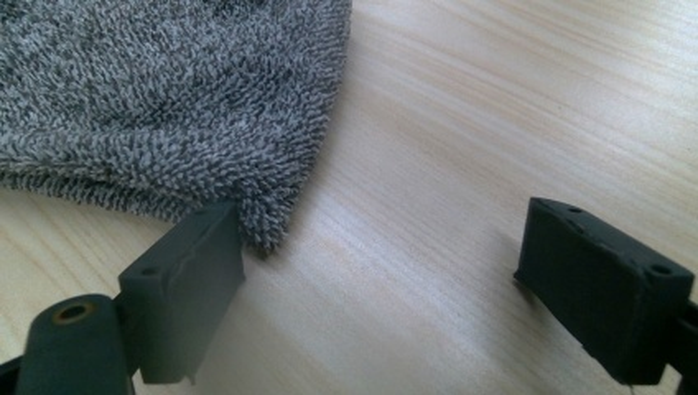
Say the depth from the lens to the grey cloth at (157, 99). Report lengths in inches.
Around 4.9 inches.
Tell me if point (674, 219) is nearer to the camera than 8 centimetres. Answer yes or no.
No.
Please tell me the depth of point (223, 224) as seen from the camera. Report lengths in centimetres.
Close to 8.4 centimetres.
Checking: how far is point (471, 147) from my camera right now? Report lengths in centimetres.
Approximately 13.1 centimetres.
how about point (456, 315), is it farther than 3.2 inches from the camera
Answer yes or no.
Yes.
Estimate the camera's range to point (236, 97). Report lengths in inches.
Roughly 4.8 inches from the viewpoint.
